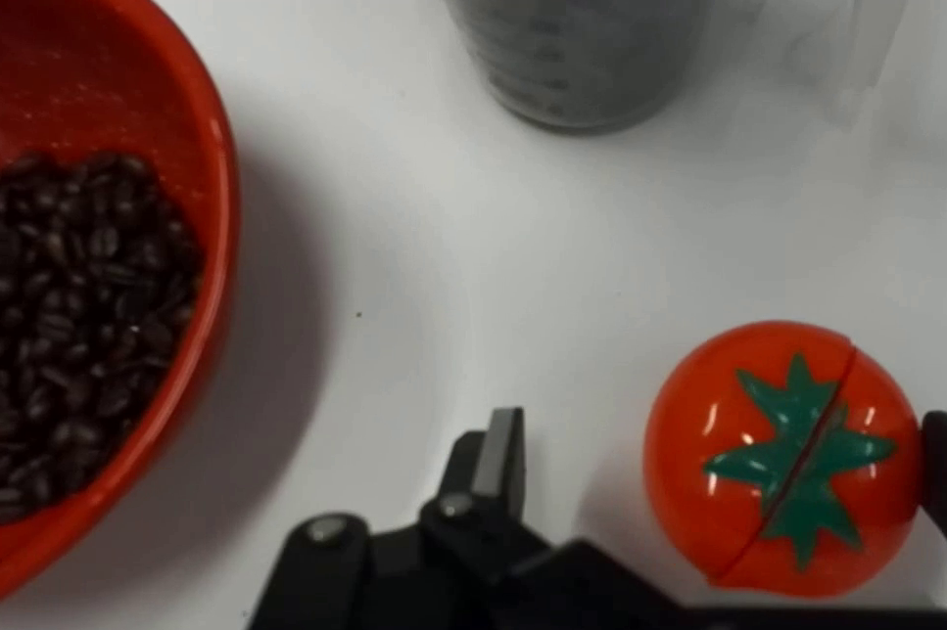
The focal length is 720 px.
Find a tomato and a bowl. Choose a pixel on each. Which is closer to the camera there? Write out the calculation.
Tomato: at (783, 436), depth ≈ 14.1 cm
Bowl: at (83, 79), depth ≈ 19.5 cm
Depths: 14.1 < 19.5
Answer: tomato
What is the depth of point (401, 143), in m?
0.211
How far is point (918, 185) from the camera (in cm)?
19.7
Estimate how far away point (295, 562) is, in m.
0.100
